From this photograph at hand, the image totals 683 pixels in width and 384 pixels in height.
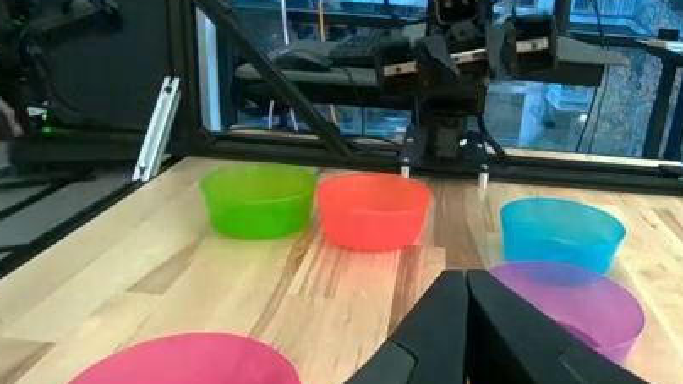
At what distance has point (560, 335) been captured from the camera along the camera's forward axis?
0.233 feet

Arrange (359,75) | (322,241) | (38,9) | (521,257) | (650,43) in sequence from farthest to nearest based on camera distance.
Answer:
(650,43) → (359,75) → (38,9) → (322,241) → (521,257)

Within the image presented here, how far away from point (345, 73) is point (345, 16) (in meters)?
2.576

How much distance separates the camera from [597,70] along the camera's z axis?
3.370ft

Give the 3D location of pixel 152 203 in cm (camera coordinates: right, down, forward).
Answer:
(-20.3, 1.3, 63.1)

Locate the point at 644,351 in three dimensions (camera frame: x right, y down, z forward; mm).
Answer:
(227, 120, 380)

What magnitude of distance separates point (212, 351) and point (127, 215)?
0.319m

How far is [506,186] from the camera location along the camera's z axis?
0.717 m

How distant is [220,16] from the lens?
0.724 metres

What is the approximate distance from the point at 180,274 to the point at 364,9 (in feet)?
10.815

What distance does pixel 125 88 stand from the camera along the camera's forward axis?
0.861m

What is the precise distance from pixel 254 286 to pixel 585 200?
0.446 m

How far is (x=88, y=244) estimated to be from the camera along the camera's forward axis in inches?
21.06

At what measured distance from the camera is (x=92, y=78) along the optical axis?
871 mm

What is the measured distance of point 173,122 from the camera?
784 mm

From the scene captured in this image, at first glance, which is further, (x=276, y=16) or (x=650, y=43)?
(x=276, y=16)

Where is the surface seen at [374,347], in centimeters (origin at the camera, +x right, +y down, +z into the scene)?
(2.4, 11.1, 38.9)

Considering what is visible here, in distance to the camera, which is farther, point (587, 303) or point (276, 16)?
point (276, 16)

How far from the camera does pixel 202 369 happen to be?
12.71 inches

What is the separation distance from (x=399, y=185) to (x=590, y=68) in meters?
0.650

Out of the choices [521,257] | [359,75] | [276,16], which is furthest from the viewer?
[276,16]

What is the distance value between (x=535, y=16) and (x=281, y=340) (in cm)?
41.5

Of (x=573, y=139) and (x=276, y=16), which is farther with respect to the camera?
(x=276, y=16)
